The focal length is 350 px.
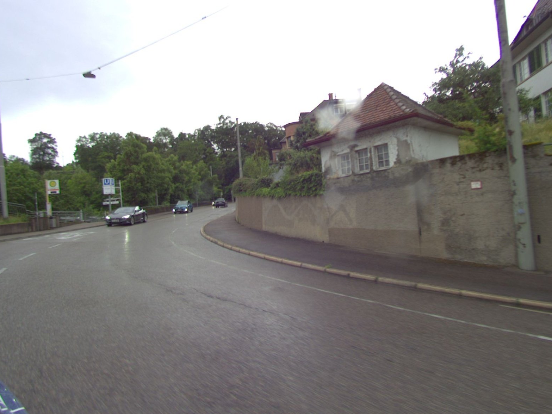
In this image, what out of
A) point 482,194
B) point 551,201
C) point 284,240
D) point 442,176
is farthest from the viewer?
point 284,240

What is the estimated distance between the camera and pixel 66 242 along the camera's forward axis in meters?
16.1

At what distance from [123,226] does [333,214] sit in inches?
794

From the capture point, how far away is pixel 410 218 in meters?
10.8

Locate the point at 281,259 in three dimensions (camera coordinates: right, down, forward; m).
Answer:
(0.16, 1.55, 10.60)

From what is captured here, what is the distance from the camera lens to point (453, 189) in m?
10.1

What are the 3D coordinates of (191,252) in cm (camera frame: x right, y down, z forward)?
(-309, 161, 1270)

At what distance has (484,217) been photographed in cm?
964

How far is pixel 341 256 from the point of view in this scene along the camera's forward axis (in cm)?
1084

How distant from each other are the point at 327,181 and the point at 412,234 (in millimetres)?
3706

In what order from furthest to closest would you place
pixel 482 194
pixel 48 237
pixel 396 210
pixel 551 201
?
pixel 48 237, pixel 396 210, pixel 482 194, pixel 551 201

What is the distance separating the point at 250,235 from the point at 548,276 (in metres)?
11.3

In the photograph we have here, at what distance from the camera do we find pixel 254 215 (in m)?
18.4

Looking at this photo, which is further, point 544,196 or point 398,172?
point 398,172

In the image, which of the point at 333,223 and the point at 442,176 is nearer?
the point at 442,176

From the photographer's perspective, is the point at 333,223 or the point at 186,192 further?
the point at 186,192

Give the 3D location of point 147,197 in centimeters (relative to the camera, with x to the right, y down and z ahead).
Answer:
(-1592, -119, 4302)

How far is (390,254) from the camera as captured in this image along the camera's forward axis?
35.9 feet

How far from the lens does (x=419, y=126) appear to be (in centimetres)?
1114

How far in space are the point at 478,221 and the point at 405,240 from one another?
2058 mm

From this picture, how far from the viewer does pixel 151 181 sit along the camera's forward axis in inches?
1734

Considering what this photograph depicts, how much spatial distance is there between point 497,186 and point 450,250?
206 centimetres

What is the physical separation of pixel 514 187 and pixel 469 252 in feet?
6.54
